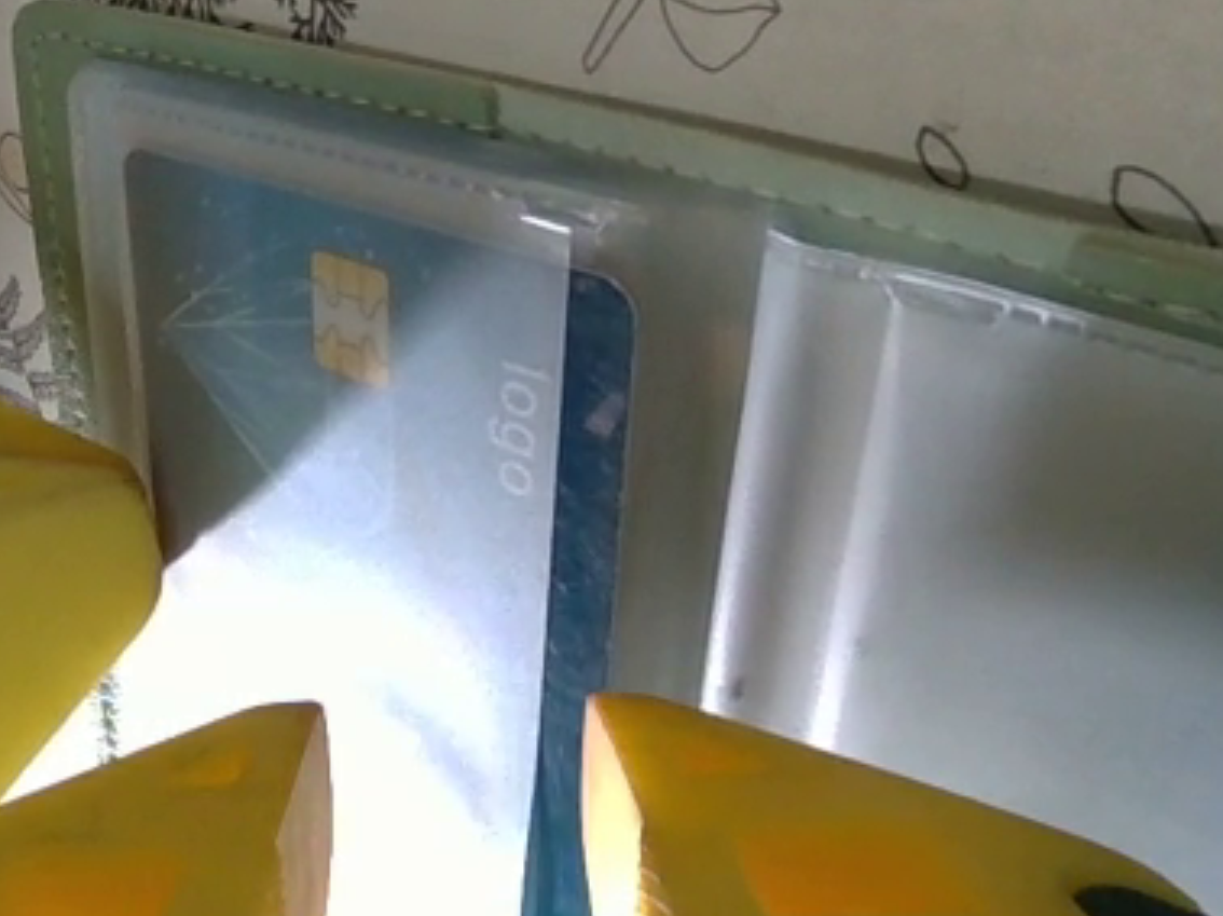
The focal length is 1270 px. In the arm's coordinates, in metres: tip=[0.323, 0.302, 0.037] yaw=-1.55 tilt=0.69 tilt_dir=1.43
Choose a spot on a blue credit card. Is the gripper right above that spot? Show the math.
Blue credit card: pixel (386, 393)
Going straight down, the gripper lands at: (585, 647)
Error right in the image ≈ -0.020 m
Error up in the image ≈ 0.018 m
Image right, in the arm's axes = (cos(yaw), sin(yaw)) = (cos(-1.55), sin(-1.55)) = (0.021, -1.000)
Image up, in the arm's axes = (-sin(yaw), cos(yaw)) = (1.000, 0.021)
Move = error right × image right + error up × image up = -0.020 × (0.021, -1.000) + 0.018 × (1.000, 0.021) = (0.018, 0.020) m
Target = tip + move = (0.323, 0.302) + (0.018, 0.020) = (0.341, 0.322) m
Length of the move = √(0.018² + 0.020²) = 0.027 m
Lined up (within 0.02 m)? 0.027 ≥ 0.02, so no
